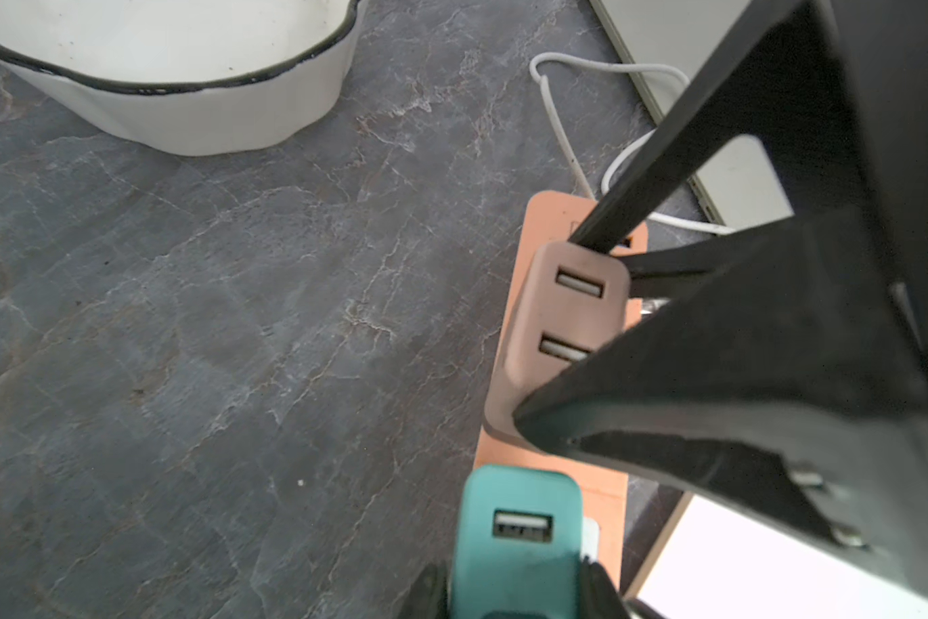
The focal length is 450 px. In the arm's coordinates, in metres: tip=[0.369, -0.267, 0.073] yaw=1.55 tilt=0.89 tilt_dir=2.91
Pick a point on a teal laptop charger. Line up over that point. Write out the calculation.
Teal laptop charger: pixel (518, 570)
Spot straight below the gripper: (508, 584)
Offset right in the image ≈ 0.000 m
Offset up in the image ≈ 0.003 m
Image right, in the arm's axes = (cos(yaw), sin(yaw)) = (cos(1.55), sin(1.55)) = (0.021, 1.000)
Image up, in the arm's axes = (-sin(yaw), cos(yaw)) = (-1.000, 0.021)
Move = offset right × image right + offset up × image up = 0.000 × (0.021, 1.000) + 0.003 × (-1.000, 0.021) = (-0.003, 0.000) m
Goal = tip + move = (0.369, -0.267) + (-0.003, 0.000) = (0.366, -0.267) m
Distance to move = √((-0.003)² + 0.000²) = 0.003 m
Lined up already (within 0.02 m)? 0.003 < 0.02, so yes
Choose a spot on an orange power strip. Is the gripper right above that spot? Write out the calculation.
Orange power strip: pixel (599, 489)
Spot straight below the gripper: (508, 584)
Offset right in the image ≈ 0.038 m
Offset up in the image ≈ 0.021 m
Image right, in the arm's axes = (cos(yaw), sin(yaw)) = (cos(1.55), sin(1.55)) = (0.021, 1.000)
Image up, in the arm's axes = (-sin(yaw), cos(yaw)) = (-1.000, 0.021)
Move = offset right × image right + offset up × image up = 0.038 × (0.021, 1.000) + 0.021 × (-1.000, 0.021) = (-0.020, 0.038) m
Goal = tip + move = (0.369, -0.267) + (-0.020, 0.038) = (0.349, -0.229) m
Distance to move = √((-0.020)² + 0.038²) = 0.043 m
Lined up (within 0.02 m)? 0.043 ≥ 0.02, so no
